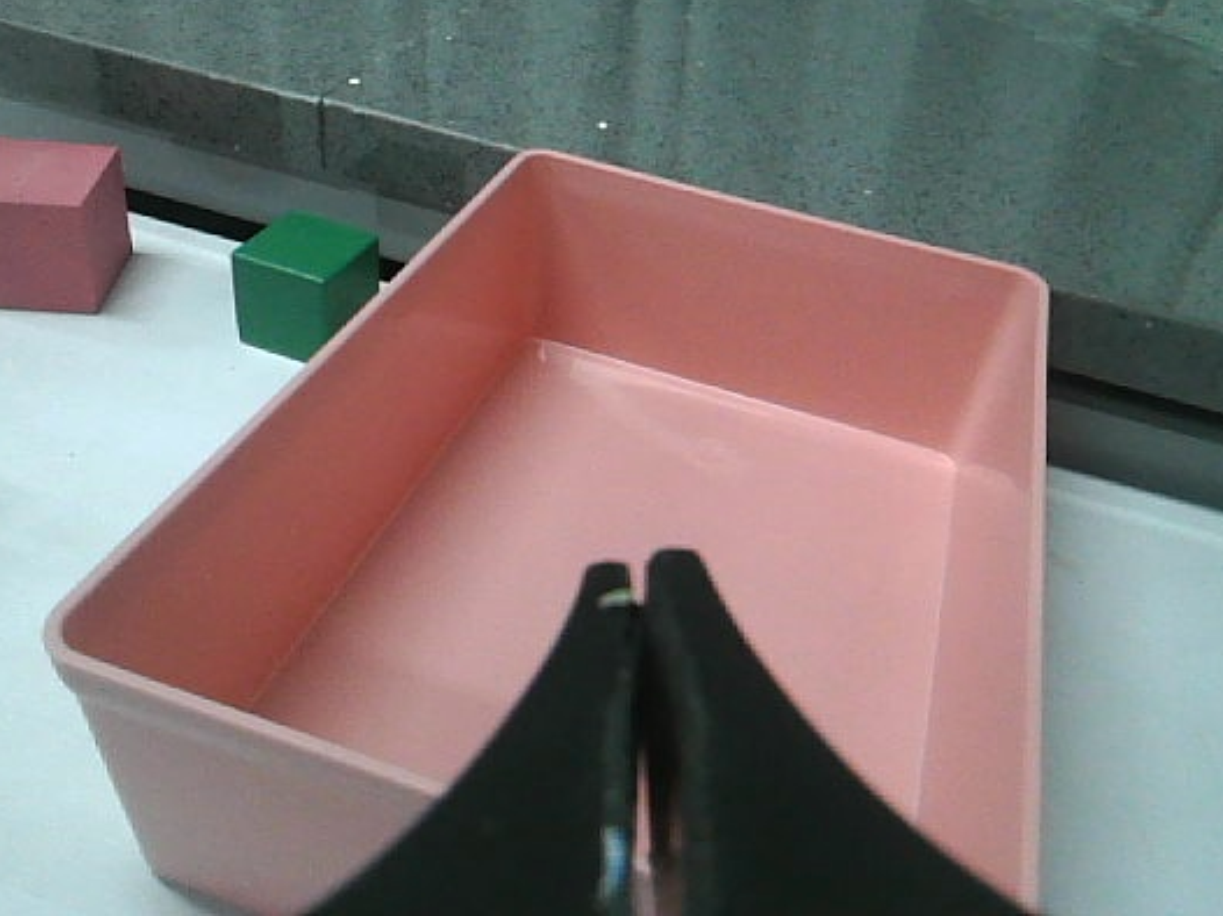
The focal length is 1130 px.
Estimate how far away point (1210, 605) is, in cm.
47.3
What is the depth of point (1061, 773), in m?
0.395
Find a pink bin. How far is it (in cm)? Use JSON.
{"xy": [959, 301], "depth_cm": 49.1}
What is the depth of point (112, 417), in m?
0.492
